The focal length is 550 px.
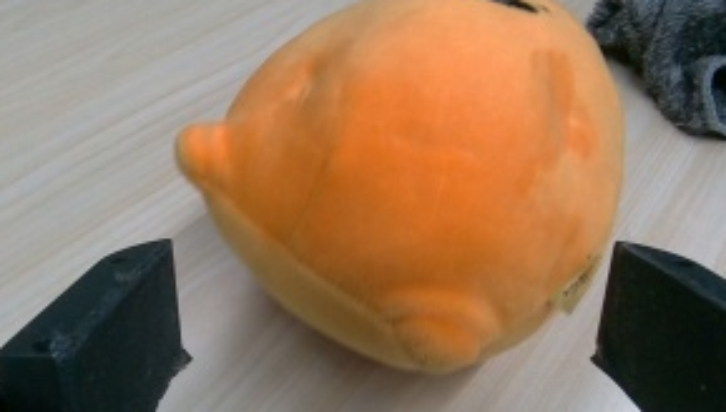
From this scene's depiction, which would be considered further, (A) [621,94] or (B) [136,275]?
(A) [621,94]

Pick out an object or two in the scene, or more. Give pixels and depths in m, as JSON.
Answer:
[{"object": "orange plush toy", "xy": [413, 169], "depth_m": 0.134}]

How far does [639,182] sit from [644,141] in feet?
0.110

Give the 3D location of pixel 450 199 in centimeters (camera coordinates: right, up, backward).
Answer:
(2.1, 0.1, -13.4)

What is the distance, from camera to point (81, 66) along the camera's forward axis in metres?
0.310

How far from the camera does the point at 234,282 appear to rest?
0.714 ft

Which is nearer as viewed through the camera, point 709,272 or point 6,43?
point 709,272

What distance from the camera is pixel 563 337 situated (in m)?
0.211

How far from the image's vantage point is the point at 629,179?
27.4cm

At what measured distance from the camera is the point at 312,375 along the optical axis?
0.193 meters

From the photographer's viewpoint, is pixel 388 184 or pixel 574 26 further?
pixel 574 26

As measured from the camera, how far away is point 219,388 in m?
0.188

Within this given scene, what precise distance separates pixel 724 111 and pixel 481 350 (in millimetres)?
250

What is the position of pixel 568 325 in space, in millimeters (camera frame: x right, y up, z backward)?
(81, -47, -215)

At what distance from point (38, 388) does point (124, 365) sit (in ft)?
0.044

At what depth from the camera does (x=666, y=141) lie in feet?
0.974

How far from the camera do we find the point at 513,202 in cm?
13.8

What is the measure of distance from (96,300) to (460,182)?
8.8cm
